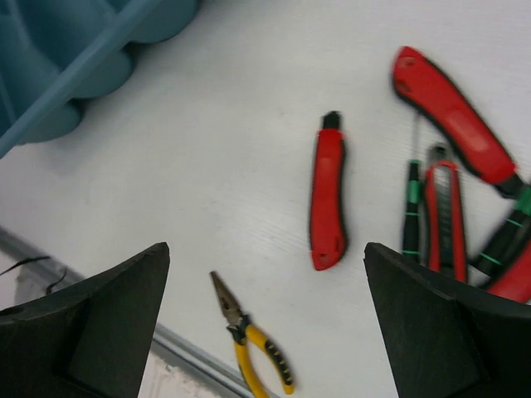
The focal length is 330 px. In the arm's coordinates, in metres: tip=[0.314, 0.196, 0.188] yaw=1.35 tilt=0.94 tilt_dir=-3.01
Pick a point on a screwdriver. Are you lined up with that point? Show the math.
Screwdriver: at (411, 224)
Going straight down, the gripper lands at: (352, 226)
Error right in the image ≈ 0.057 m
Error up in the image ≈ 0.003 m
Image right, in the arm's axes = (cos(yaw), sin(yaw)) = (cos(1.35), sin(1.35)) = (0.219, 0.976)
Image up, in the arm's axes = (-sin(yaw), cos(yaw)) = (-0.976, 0.219)
Move = error right * image right + error up * image up = 0.057 * (0.219, 0.976) + 0.003 * (-0.976, 0.219) = (0.010, 0.056) m
Target = tip + move = (0.314, 0.196) + (0.010, 0.056) = (0.324, 0.252) m
Length of the move = sqrt(0.010^2 + 0.056^2) = 0.057 m
Lined up (within 0.02 m)? 0.057 >= 0.02, so no
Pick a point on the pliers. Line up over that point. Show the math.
Pliers: at (242, 329)
Going straight down, the gripper lands at: (352, 226)
Error right in the image ≈ -0.124 m
Error up in the image ≈ -0.120 m
Image right, in the arm's axes = (cos(yaw), sin(yaw)) = (cos(1.35), sin(1.35)) = (0.219, 0.976)
Image up, in the arm's axes = (-sin(yaw), cos(yaw)) = (-0.976, 0.219)
Move = error right * image right + error up * image up = -0.124 * (0.219, 0.976) + (-0.120) * (-0.976, 0.219) = (0.090, -0.147) m
Target = tip + move = (0.314, 0.196) + (0.090, -0.147) = (0.404, 0.049) m
Length of the move = sqrt(0.090^2 + (-0.147)^2) = 0.172 m
Already lined up (within 0.02 m)? 0.172 >= 0.02, so no
